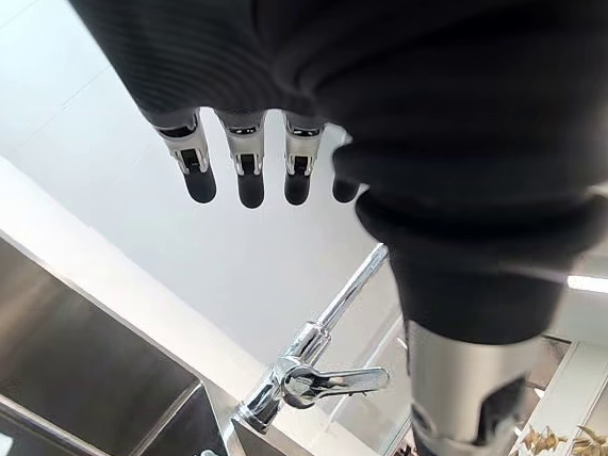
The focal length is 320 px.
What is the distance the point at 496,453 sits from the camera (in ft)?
0.37

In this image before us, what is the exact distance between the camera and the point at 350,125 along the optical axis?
0.219 feet

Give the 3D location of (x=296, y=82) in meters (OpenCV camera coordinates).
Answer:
(-0.002, -0.032, 0.072)

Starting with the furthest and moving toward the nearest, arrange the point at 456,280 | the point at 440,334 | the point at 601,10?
the point at 440,334, the point at 456,280, the point at 601,10

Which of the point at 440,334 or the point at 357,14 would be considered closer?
the point at 357,14

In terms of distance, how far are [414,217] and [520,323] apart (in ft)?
0.12

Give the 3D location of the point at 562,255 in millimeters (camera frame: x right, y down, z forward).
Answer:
(49, 5, 61)

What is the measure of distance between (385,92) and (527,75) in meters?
0.02

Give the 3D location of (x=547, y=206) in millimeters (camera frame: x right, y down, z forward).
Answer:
(43, -4, 57)

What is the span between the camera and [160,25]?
0.216ft

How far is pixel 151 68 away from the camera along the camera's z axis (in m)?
0.08

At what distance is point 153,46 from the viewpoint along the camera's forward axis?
72 mm

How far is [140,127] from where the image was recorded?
49.15 inches

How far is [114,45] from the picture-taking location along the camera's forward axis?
0.08 metres

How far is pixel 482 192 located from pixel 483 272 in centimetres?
1.8

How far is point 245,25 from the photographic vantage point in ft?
0.21

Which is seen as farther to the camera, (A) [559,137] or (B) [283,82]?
(B) [283,82]

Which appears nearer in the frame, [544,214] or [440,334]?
[544,214]

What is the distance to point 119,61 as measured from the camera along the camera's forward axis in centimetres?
9.4

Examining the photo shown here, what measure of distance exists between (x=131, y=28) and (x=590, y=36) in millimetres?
82

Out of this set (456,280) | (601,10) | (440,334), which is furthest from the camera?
(440,334)

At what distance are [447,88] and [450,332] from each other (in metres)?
0.06
